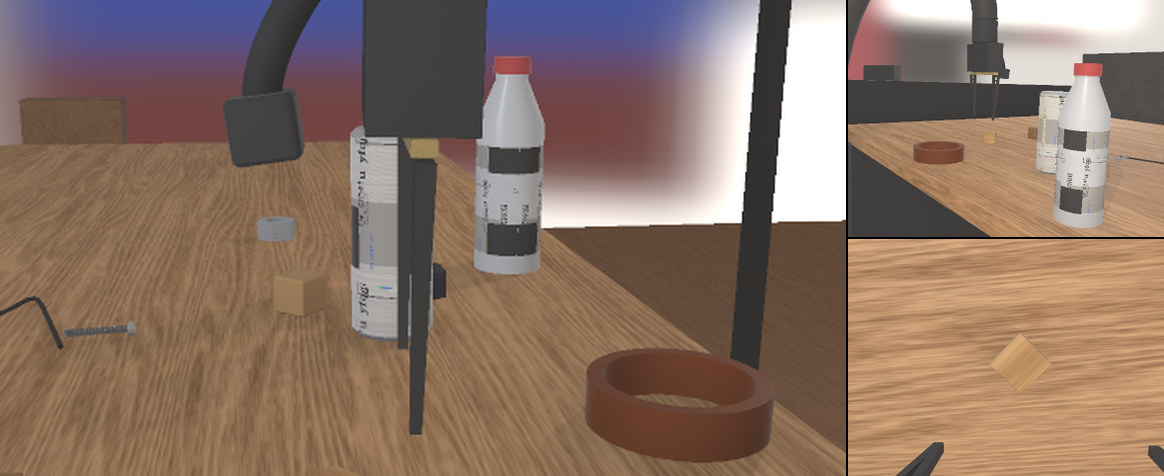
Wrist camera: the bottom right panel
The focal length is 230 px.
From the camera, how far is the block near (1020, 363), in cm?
12.5 centimeters

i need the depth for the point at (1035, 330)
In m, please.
0.146 meters

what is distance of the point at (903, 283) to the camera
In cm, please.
14.8 centimeters

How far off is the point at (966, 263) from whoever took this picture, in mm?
143 millimeters

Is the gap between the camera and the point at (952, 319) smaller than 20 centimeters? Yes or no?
Yes

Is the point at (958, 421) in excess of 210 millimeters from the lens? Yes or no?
No

